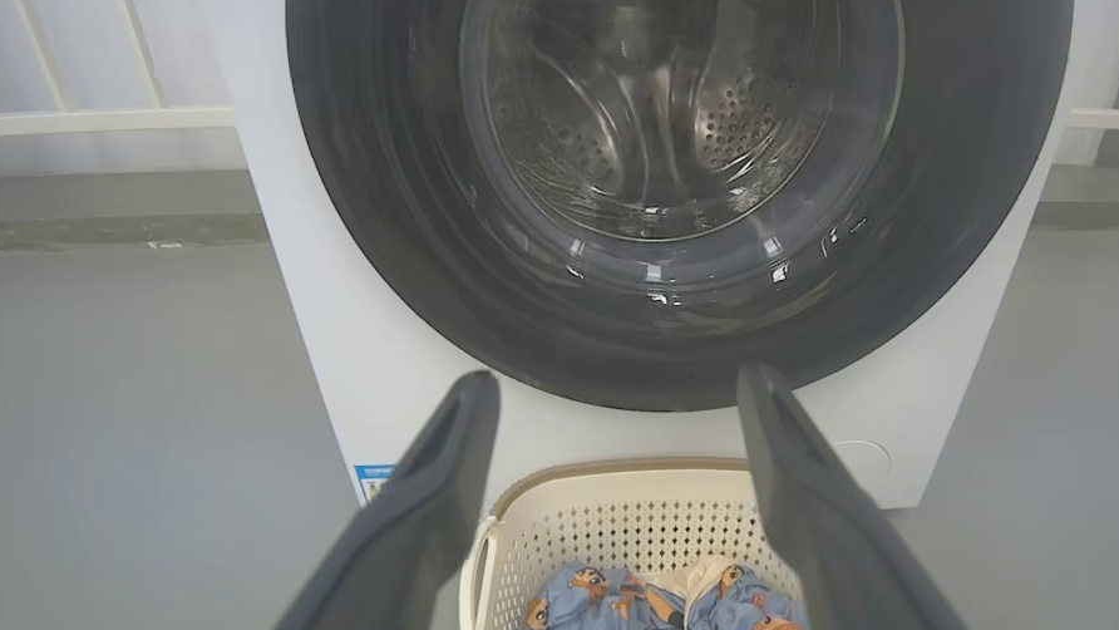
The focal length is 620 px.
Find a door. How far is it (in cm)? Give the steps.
Location: (373, 152)
Edge pixels: (301, 124), (1048, 124)
Size in the image = 1048 - 301 = 747 px
Real size ≈ 47.3 cm
Depth = focal length × real size / size in the image = 620 × 47.3 / 747 = 39.3 cm
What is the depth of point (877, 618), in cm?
6.9
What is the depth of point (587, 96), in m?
0.463
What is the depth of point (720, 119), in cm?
48.3
